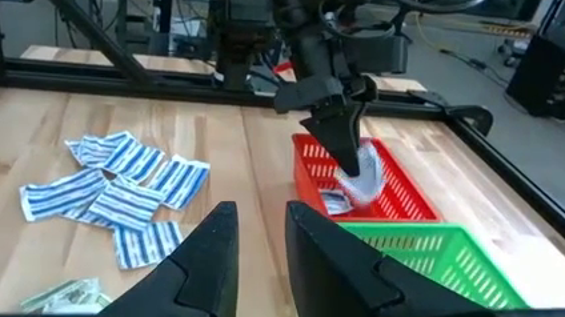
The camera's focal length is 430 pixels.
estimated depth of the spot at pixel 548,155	281.8 cm
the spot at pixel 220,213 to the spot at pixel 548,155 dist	316.6 cm
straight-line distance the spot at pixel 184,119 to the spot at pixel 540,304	46.1 cm
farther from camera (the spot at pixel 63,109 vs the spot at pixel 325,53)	the spot at pixel 63,109
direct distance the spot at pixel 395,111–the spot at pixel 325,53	36.4 cm
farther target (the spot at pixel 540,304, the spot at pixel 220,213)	the spot at pixel 540,304
